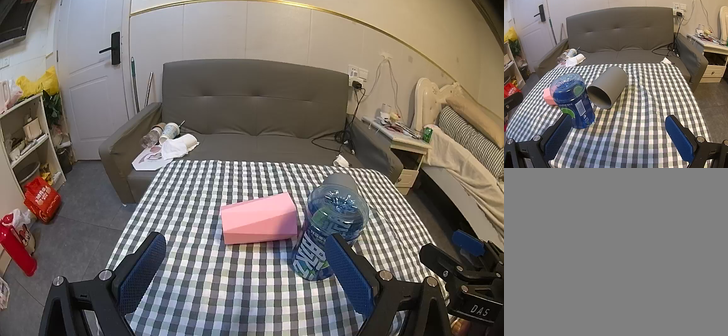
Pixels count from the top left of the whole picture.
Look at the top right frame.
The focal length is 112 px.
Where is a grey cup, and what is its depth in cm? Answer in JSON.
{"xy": [608, 86], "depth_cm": 24.3}
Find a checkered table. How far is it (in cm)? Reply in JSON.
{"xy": [646, 109], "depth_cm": 25.5}
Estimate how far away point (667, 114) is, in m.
0.24
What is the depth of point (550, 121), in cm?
24.2
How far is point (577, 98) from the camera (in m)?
0.18
